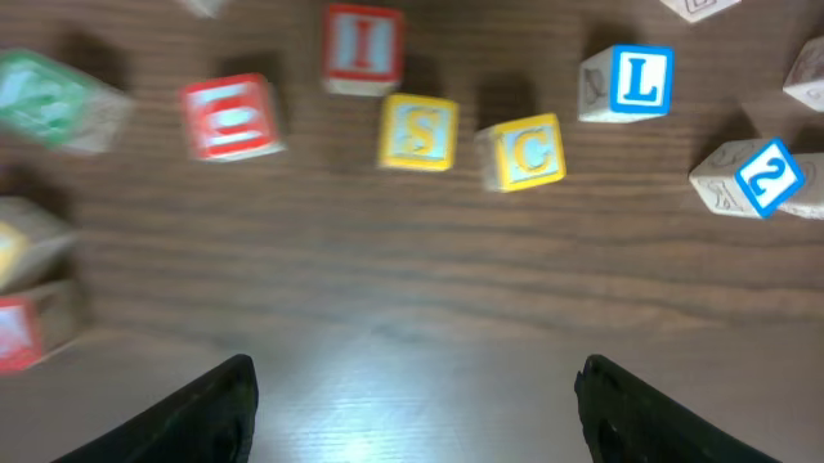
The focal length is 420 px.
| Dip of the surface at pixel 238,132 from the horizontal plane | 1° |
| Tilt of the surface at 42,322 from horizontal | 90° |
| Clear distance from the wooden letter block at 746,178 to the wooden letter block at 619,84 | 1.8 inches |
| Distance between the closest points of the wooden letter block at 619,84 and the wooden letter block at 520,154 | 1.0 inches |
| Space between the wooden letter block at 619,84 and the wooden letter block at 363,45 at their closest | 3.6 inches |
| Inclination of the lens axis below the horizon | 80° |
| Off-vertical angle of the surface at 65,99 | 86° |
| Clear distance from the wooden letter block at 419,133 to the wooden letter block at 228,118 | 1.7 inches |
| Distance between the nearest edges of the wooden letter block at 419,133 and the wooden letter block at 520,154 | 0.6 inches |
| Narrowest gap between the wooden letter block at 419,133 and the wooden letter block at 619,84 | 2.7 inches |
